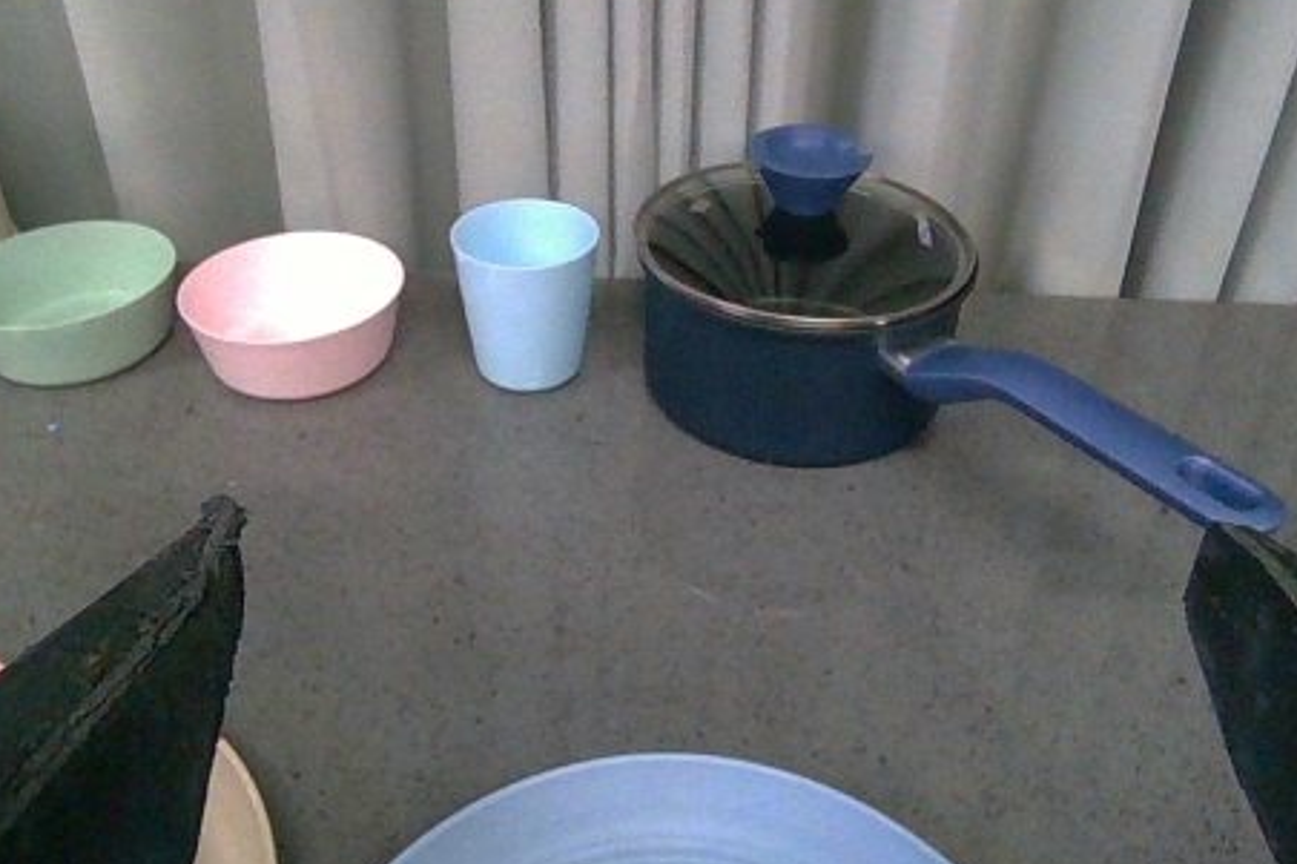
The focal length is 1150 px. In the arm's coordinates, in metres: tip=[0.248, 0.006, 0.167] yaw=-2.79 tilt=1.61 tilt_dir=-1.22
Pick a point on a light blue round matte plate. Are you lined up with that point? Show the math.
Light blue round matte plate: pixel (649, 859)
Spot straight below the gripper: below the image
Offset right in the image: about -0.004 m
Offset up in the image: about 0.157 m
Image right, in the arm's axes = (cos(yaw), sin(yaw)) = (cos(-2.79), sin(-2.79)) = (-0.939, -0.344)
Image up, in the arm's axes = (-sin(yaw), cos(yaw)) = (0.344, -0.939)
Move = offset right * image right + offset up * image up = -0.004 * (-0.939, -0.344) + 0.157 * (0.344, -0.939) = (0.058, -0.146) m
New position = tip + move = (0.248, 0.006) + (0.058, -0.146) = (0.306, -0.140) m
Distance to move = sqrt(0.058^2 + (-0.146)^2) = 0.157 m
Lined up (within 0.02 m)? 0.157 >= 0.02, so no
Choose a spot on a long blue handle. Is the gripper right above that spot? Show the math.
Long blue handle: pixel (954, 371)
Spot straight below the gripper: below the image
Offset right in the image: about 0.132 m
Offset up in the image: about 0.339 m
Image right, in the arm's axes = (cos(yaw), sin(yaw)) = (cos(-2.79), sin(-2.79)) = (-0.939, -0.344)
Image up, in the arm's axes = (-sin(yaw), cos(yaw)) = (0.344, -0.939)
Move = offset right * image right + offset up * image up = 0.132 * (-0.939, -0.344) + 0.339 * (0.344, -0.939) = (-0.007, -0.364) m
New position = tip + move = (0.248, 0.006) + (-0.007, -0.364) = (0.241, -0.358) m
Distance to move = sqrt((-0.007)^2 + (-0.364)^2) = 0.364 m
Lined up (within 0.02 m)? 0.364 >= 0.02, so no
